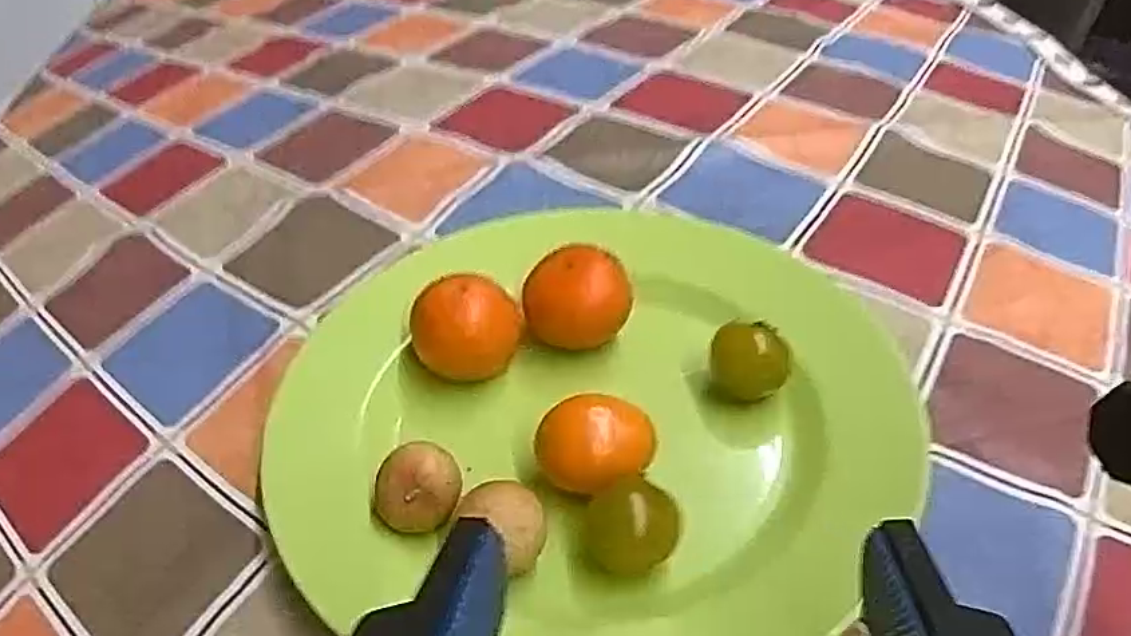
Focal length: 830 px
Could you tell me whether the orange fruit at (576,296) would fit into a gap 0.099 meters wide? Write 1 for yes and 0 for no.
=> 1
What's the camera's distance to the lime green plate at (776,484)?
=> It's roughly 26.3 centimeters from the lens.
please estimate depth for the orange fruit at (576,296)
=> It's 28.9 centimeters away.
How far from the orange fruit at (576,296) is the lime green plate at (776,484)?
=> My estimate is 9.5 centimeters.
